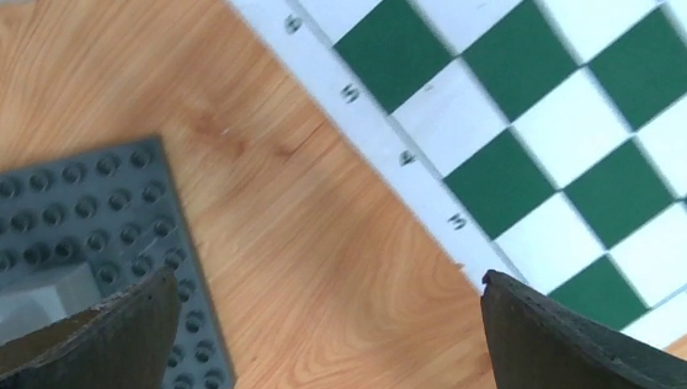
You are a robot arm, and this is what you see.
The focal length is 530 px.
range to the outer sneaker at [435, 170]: outer sneaker not found
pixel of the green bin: can't see any green bin
pixel of the grey studded plate: [68, 239]
